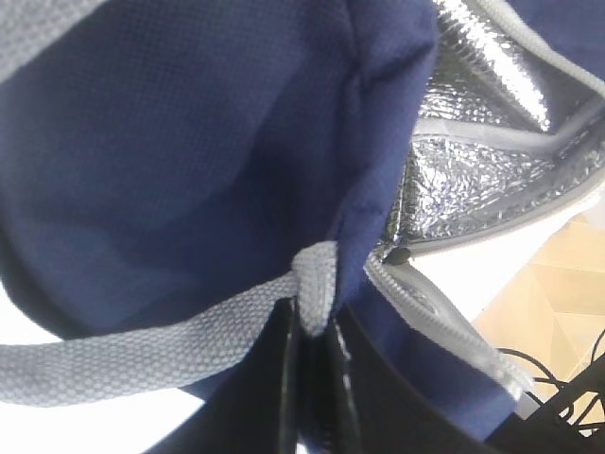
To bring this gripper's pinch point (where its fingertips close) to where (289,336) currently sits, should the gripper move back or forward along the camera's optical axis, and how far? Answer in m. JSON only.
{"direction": "back", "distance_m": 0.024}

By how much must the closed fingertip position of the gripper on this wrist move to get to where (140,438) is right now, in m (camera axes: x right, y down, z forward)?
(-0.090, 0.087, 0.132)

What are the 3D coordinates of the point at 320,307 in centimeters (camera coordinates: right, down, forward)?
(0.4, 2.2, 10.7)

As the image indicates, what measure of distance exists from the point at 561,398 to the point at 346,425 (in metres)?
0.62

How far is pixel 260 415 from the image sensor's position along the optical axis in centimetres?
6.9

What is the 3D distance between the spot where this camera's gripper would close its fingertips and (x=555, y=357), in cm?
135.2

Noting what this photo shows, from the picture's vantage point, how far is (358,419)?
0.07 metres

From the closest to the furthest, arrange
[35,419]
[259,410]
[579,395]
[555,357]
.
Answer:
[259,410] < [35,419] < [579,395] < [555,357]

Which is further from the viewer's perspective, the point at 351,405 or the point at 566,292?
the point at 566,292

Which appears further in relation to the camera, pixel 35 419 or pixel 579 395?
pixel 579 395

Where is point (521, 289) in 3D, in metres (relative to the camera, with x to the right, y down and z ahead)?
(0.564, 0.202, 1.208)

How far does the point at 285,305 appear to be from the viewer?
0.365 ft

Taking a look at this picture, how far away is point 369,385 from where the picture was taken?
0.259ft

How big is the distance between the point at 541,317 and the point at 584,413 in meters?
0.75

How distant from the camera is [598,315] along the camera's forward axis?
132.1cm

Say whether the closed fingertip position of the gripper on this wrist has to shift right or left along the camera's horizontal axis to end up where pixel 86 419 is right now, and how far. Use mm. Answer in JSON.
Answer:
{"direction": "left", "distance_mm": 114}

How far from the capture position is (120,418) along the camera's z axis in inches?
9.78

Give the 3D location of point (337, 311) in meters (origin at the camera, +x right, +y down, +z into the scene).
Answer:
(0.008, 0.023, 0.108)

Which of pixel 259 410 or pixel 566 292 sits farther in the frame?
pixel 566 292

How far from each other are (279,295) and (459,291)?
24.9 cm

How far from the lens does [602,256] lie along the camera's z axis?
4.387 ft

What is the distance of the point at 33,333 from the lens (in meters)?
0.23

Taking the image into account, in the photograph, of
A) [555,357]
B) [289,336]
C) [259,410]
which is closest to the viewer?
[259,410]

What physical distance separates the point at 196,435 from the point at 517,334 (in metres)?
1.30

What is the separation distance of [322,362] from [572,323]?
141.3 centimetres

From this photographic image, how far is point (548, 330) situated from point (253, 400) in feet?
4.50

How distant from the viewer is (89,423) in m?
0.24
